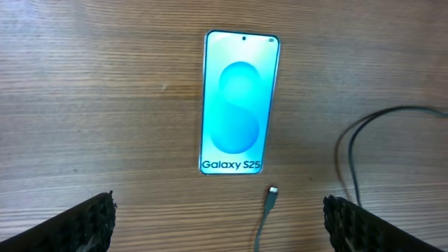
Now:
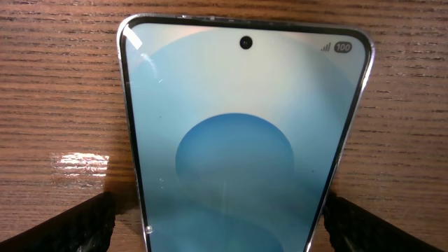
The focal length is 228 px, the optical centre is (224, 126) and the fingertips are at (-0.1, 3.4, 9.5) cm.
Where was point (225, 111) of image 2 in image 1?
[237, 61]
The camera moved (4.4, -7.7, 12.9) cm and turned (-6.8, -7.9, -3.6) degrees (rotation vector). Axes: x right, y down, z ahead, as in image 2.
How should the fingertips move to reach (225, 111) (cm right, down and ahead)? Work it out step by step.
Same point in image 1: (237, 61)
Lens distortion: small
Without the rotation = (237, 61) rotated by (6.8, 7.9, 3.6) degrees = (276, 31)
Parallax in y = 31 - 111 = -80 px
Pixels from centre = 31 - 126 = -95 px
Depth = (focal length * move down - pixels from centre * move ahead) / parallax = (228 * (-7.7) - (-95) * 12.9) / (-80) = (-1755.6 - (-1225.5)) / (-80) = -530.1 / (-80) = 6.6 cm
Right of the camera = (x - centre x) * depth / focal length = (225 - 224) * 6.6 / 228 = 0.0 cm
Down from the camera = (y - centre y) * depth / focal length = (111 - 126) * 6.6 / 228 = -0.4 cm
Offset = (right, down, depth) - fingertips = (0.0, -0.4, 6.6) - (-0.1, 3.4, 9.5) = (0.1, -3.8, -2.9) cm
Would the fingertips close on that exact spot? no
